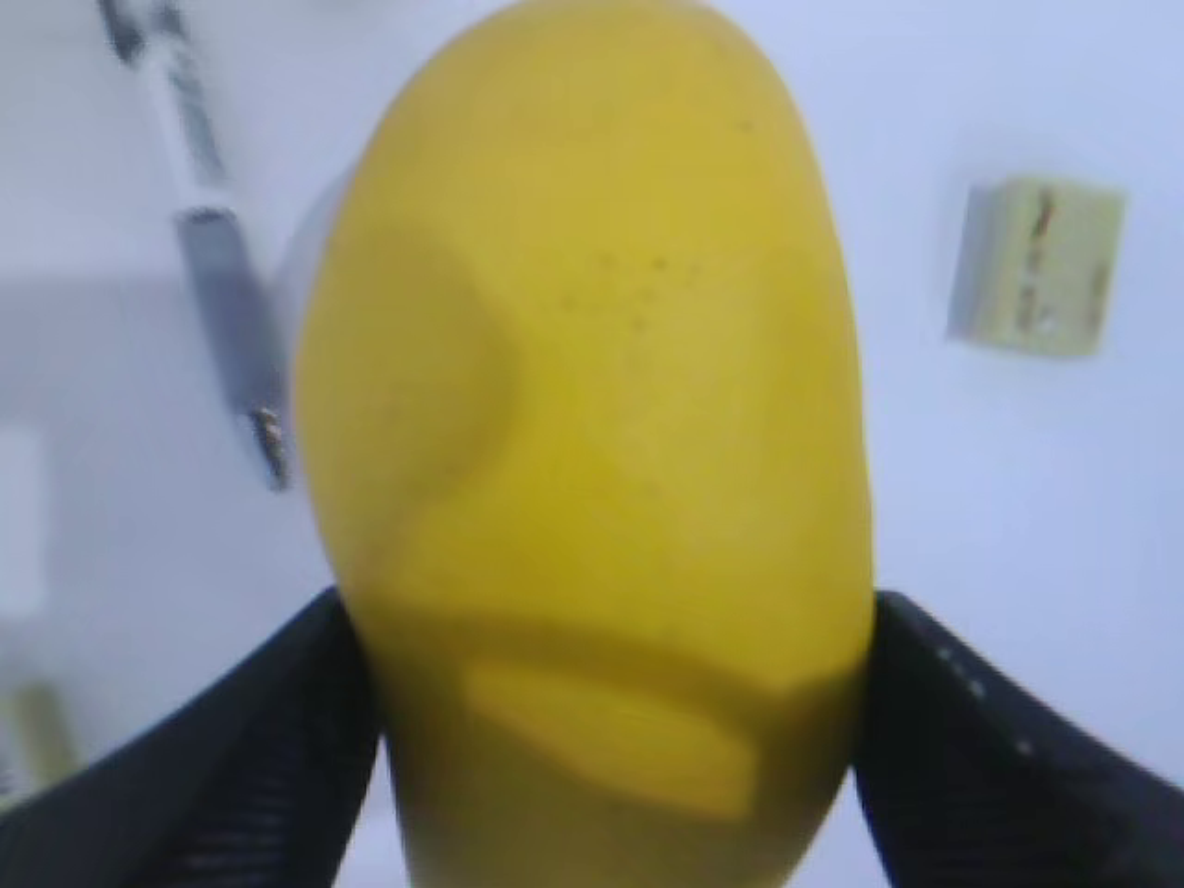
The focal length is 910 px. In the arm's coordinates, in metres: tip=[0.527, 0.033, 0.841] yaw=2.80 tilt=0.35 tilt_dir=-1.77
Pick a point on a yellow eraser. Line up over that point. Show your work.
Yellow eraser: pixel (1038, 296)
Going straight down, the gripper lands at: (613, 678)
Error right in the image ≈ 0.079 m
Error up in the image ≈ 0.057 m
Image right, in the arm's axes = (cos(yaw), sin(yaw)) = (cos(2.80), sin(2.80)) = (-0.942, 0.335)
Image up, in the arm's axes = (-sin(yaw), cos(yaw)) = (-0.335, -0.942)
Move = error right × image right + error up × image up = 0.079 × (-0.942, 0.335) + 0.057 × (-0.335, -0.942) = (-0.094, -0.027) m
Goal = tip + move = (0.527, 0.033) + (-0.094, -0.027) = (0.433, 0.006) m
Length of the move = √((-0.094)² + (-0.027)²) = 0.098 m
Lined up to begin with (within 0.02 m)? 0.098 ≥ 0.02, so no
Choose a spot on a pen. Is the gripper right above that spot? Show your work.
Pen: pixel (150, 41)
Going straight down, the gripper lands at: (613, 678)
Error right in the image ≈ -0.090 m
Error up in the image ≈ 0.103 m
Image right, in the arm's axes = (cos(yaw), sin(yaw)) = (cos(2.80), sin(2.80)) = (-0.942, 0.335)
Image up, in the arm's axes = (-sin(yaw), cos(yaw)) = (-0.335, -0.942)
Move = error right × image right + error up × image up = -0.090 × (-0.942, 0.335) + 0.103 × (-0.335, -0.942) = (0.050, -0.127) m
Goal = tip + move = (0.527, 0.033) + (0.050, -0.127) = (0.577, -0.094) m
Length of the move = √(0.050² + (-0.127)²) = 0.136 m
Lined up (within 0.02 m)? 0.136 ≥ 0.02, so no
